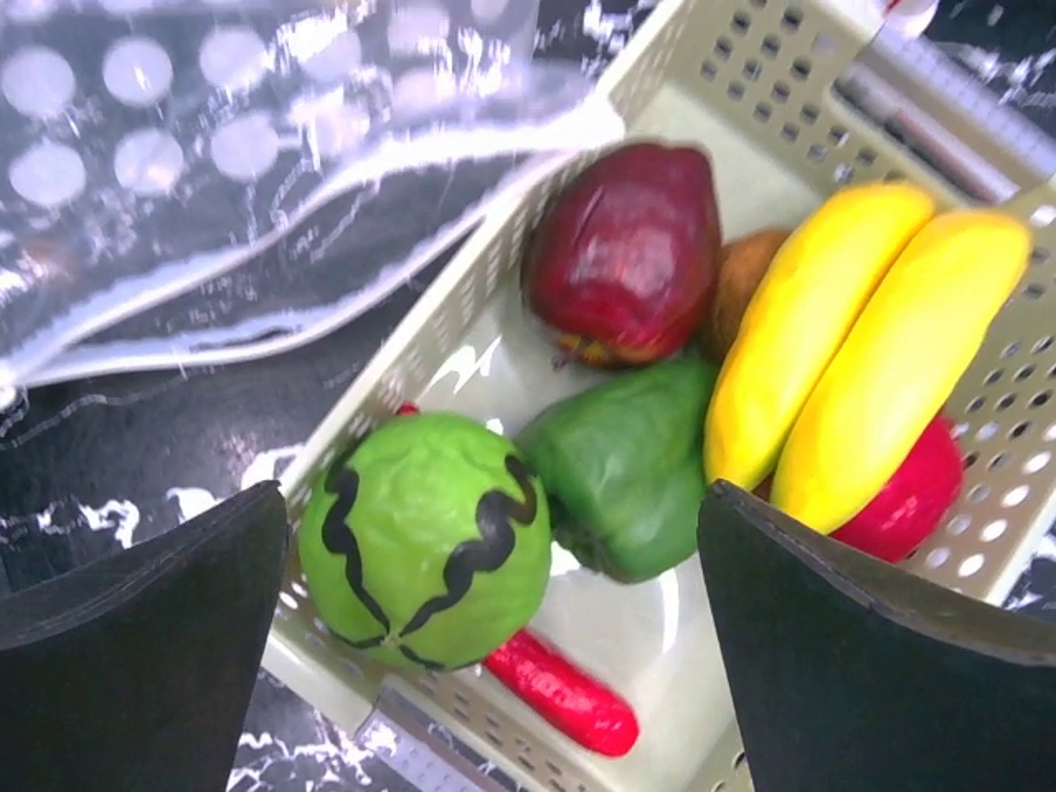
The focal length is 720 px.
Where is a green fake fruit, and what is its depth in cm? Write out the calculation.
Pixel: (424, 537)
Endpoints: (328, 626), (527, 464)
Size in the image = sqrt((527 - 328)**2 + (626 - 464)**2) = 257 px
True size ~ 7.6 cm
Depth = focal length * true size / size in the image = 720 * 7.6 / 257 = 21.3 cm
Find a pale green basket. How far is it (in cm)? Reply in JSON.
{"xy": [735, 75], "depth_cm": 29.7}
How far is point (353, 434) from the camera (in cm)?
24.1
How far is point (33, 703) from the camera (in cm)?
6.8
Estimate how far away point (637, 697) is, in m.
0.30
